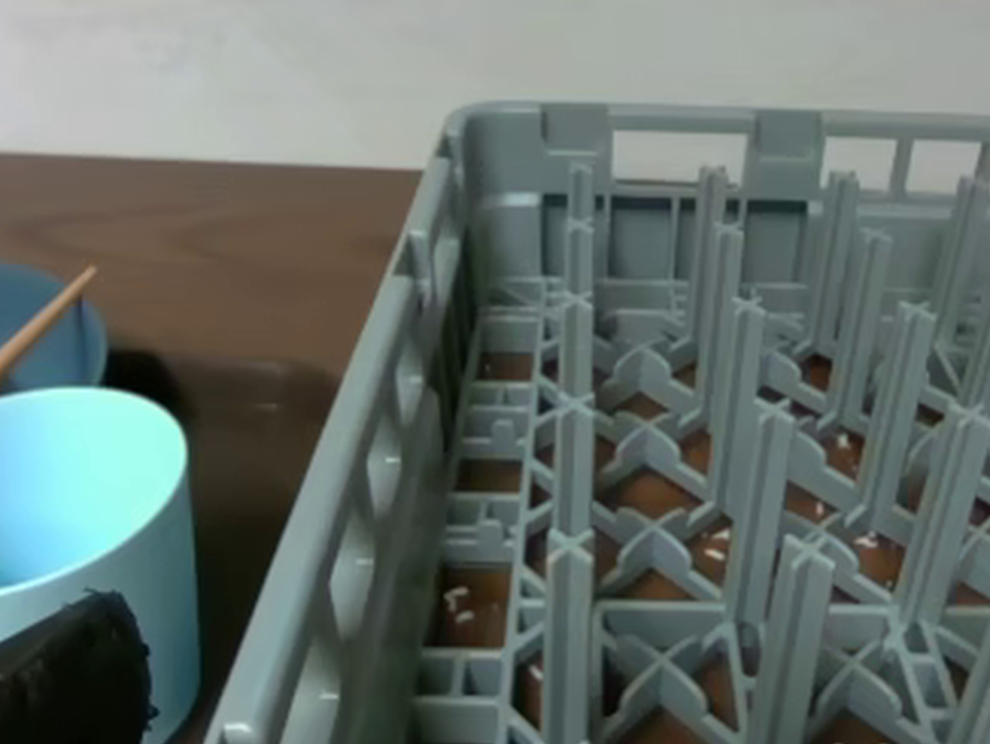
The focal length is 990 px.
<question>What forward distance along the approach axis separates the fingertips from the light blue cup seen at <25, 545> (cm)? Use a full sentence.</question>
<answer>The forward distance from the fingertips along the approach axis to the light blue cup seen at <25, 545> is 14.2 centimetres.</answer>
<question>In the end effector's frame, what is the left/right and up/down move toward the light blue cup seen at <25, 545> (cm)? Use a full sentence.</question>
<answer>The alignment correction needed for the light blue cup seen at <25, 545> in the end effector's frame is 15.9 centimetres left and 9.6 centimetres down.</answer>
